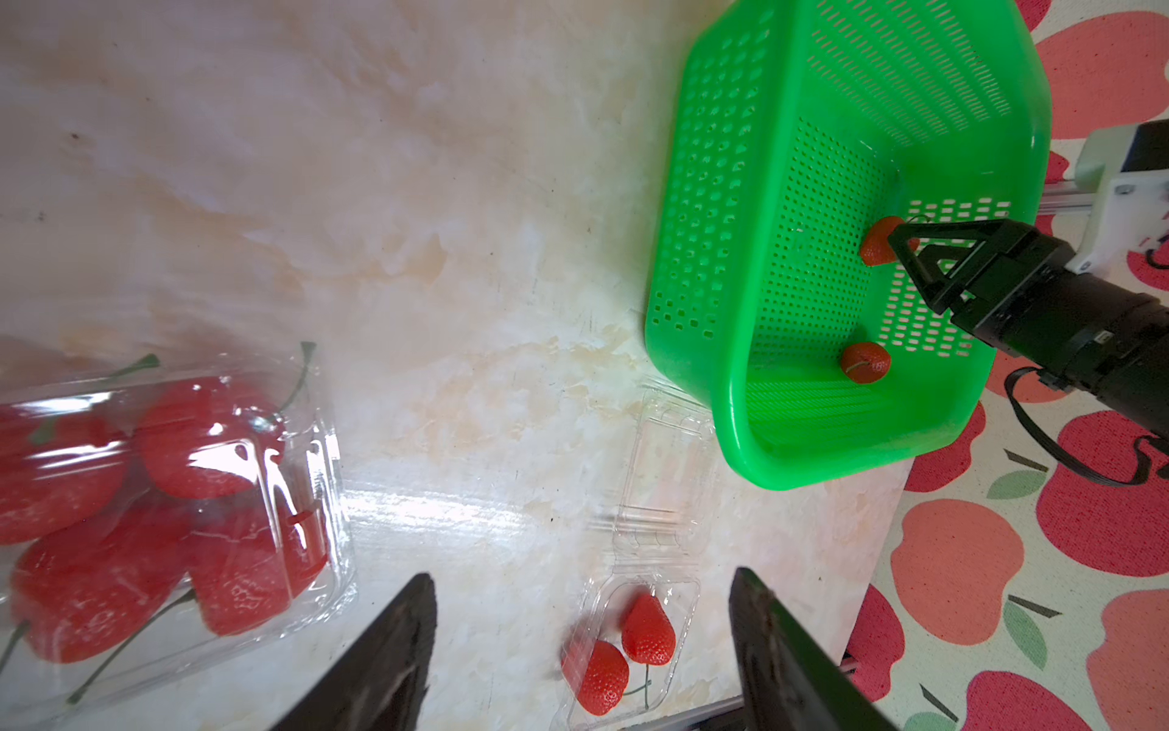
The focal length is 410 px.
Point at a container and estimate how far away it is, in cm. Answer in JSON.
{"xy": [176, 531], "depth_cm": 13.0}
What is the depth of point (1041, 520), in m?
0.55
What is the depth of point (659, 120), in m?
0.24
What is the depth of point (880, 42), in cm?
24.9
